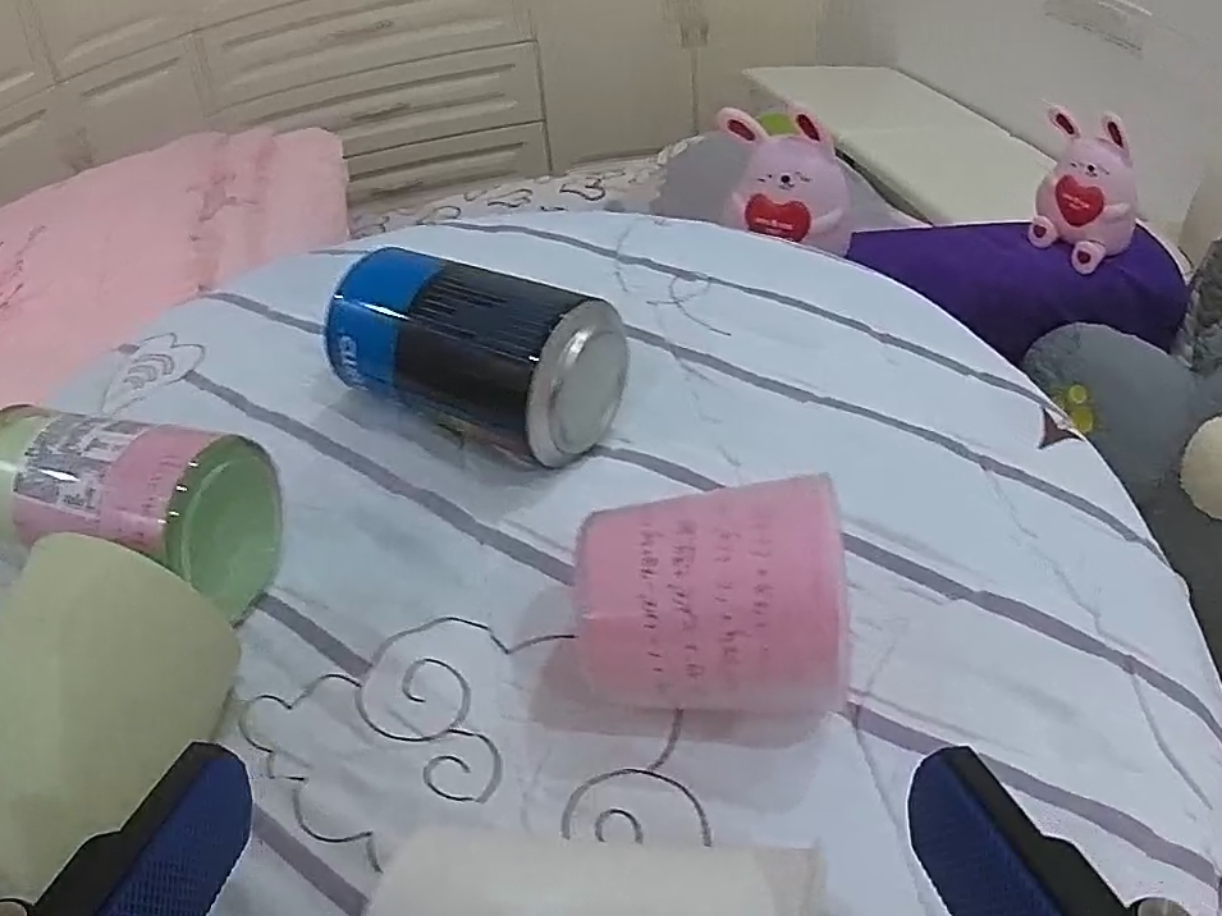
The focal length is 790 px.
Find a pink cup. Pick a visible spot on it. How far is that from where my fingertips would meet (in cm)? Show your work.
Where the fingertips would meet: at (585, 747), depth ~ 12.9 cm
Pink cup: at (713, 595), depth ~ 18.8 cm
Forward = object depth - fingertip depth = 18.8 - 12.9 = 5.9 cm
Right of the fingertips ~ 3.1 cm
Down from the fingertips ~ -2.1 cm
Straight-line distance = sqrt(forward**2 + right**2 + down**2) = sqrt(5.9**2 + 3.1**2 + (-2.1)**2) = 7.0 cm
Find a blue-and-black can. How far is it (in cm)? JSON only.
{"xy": [483, 370], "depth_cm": 26.7}
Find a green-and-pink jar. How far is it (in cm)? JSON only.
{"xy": [131, 491], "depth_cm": 22.0}
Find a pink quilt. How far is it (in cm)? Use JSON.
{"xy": [79, 255], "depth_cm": 93.0}
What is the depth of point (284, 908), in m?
0.188
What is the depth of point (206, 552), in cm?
23.7
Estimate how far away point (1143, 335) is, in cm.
65.4
